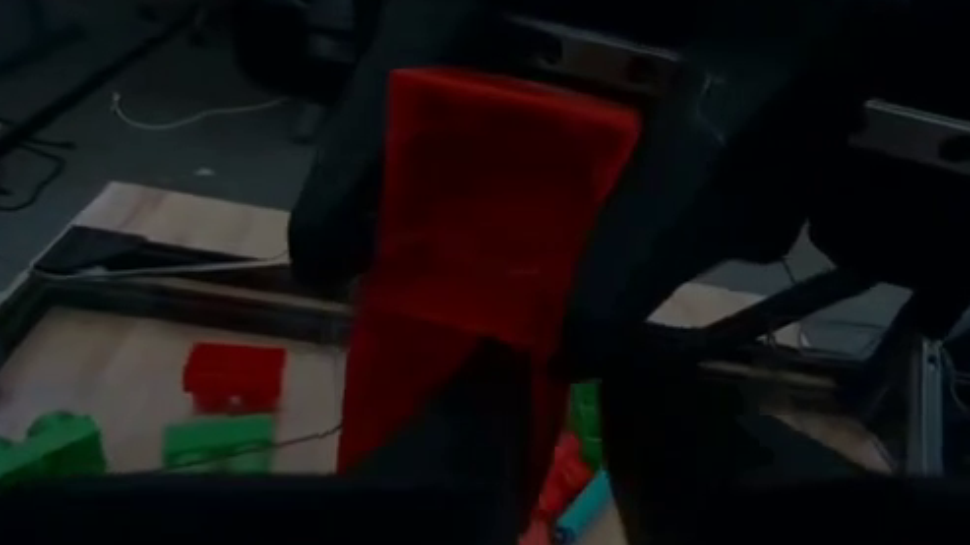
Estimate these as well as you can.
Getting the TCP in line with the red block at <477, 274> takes 1.5 centimetres left and 2.2 centimetres up.
